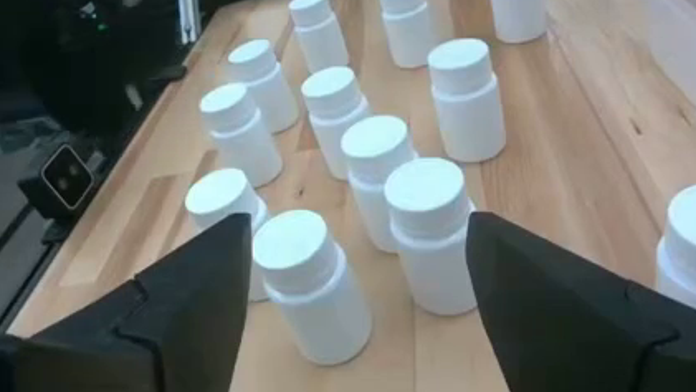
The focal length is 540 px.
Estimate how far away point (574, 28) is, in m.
0.432
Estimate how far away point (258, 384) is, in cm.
26.5
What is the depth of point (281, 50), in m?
0.590
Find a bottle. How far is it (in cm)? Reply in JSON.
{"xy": [298, 255], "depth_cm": 22.7}
